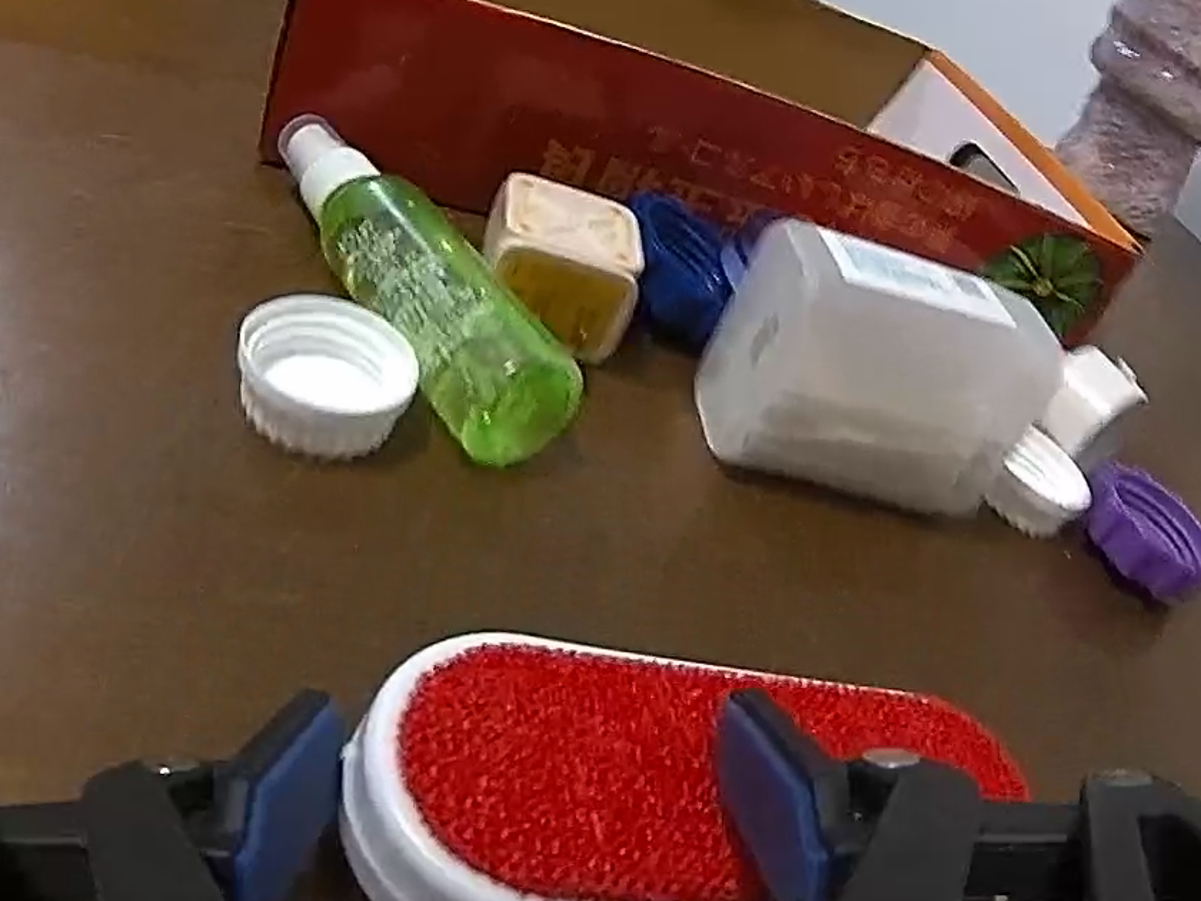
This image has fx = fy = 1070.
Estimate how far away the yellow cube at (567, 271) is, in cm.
28.2
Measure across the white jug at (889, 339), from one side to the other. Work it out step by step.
Real span ≈ 6.6 cm
Opposite edges: (843, 491), (915, 257)
Span in pixels = √((915 − 843)² + (491 − 257)²) = 245 px
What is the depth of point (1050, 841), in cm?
9.1
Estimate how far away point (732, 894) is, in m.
0.137
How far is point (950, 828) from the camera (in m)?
0.087
